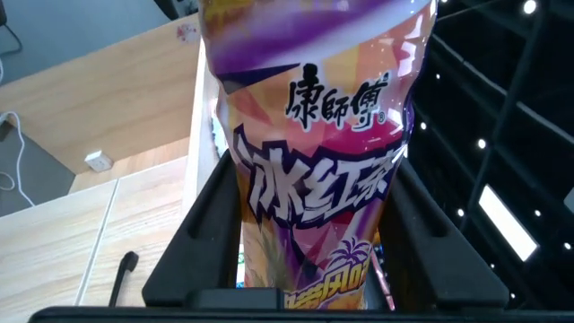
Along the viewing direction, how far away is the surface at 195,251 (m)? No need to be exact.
Its depth is about 0.07 meters.
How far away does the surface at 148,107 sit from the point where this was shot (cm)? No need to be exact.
Maybe 121 centimeters.
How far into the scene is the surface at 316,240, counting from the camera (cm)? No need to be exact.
About 9 centimeters.
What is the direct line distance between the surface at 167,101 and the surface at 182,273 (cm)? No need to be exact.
About 126 centimeters apart.
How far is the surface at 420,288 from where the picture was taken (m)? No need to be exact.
About 0.07 meters.
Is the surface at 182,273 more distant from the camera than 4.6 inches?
no
